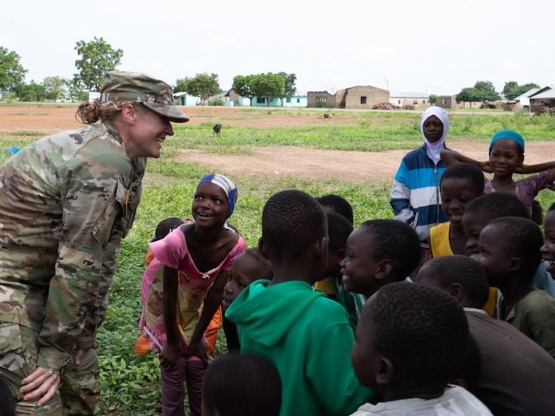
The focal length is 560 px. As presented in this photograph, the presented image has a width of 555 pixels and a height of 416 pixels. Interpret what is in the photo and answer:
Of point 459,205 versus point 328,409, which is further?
point 459,205

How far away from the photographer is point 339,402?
1.78 m

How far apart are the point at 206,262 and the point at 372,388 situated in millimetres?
1861

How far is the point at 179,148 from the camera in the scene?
61.5ft

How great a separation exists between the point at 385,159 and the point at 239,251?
1354cm

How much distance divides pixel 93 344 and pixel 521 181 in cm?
321

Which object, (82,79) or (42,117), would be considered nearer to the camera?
(42,117)

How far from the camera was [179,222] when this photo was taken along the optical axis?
4.29m

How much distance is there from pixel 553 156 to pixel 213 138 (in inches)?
487

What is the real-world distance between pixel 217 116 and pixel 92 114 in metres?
40.1

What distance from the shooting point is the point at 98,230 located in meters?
2.32

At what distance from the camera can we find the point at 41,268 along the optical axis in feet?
8.08

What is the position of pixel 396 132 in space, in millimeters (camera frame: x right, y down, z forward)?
(5404, -3425, 25573)

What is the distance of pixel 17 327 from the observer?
2.33m

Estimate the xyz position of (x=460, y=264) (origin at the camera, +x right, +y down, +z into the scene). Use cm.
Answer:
(73, 23, 225)

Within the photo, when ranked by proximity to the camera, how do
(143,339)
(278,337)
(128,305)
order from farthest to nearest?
(128,305) → (143,339) → (278,337)

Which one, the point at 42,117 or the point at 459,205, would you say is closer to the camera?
the point at 459,205

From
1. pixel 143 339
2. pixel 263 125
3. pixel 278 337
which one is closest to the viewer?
pixel 278 337

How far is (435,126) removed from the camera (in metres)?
4.46

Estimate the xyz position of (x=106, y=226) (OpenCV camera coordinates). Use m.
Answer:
(-0.72, 0.08, 2.36)

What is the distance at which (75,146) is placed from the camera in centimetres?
236

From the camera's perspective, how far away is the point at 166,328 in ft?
10.9

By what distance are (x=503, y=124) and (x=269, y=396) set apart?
3083 centimetres
